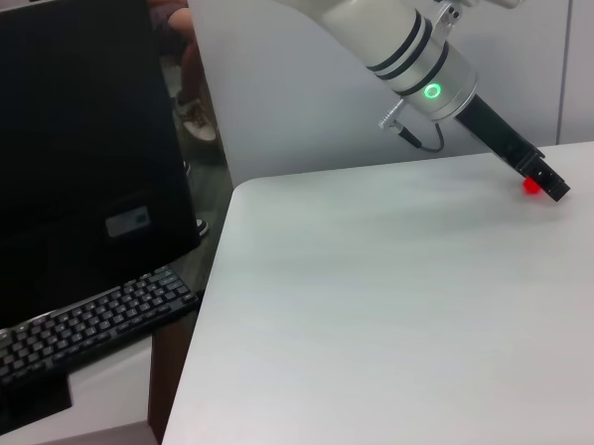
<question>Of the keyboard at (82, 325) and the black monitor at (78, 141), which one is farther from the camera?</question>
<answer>keyboard</answer>
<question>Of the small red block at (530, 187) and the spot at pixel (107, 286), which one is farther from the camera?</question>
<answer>spot at pixel (107, 286)</answer>
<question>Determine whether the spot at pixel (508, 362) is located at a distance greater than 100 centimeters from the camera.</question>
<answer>no</answer>
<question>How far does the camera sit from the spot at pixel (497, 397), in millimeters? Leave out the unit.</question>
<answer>405</answer>
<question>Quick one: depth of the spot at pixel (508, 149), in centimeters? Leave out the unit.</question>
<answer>54.3</answer>
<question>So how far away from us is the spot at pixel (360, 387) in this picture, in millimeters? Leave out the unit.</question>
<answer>431</answer>
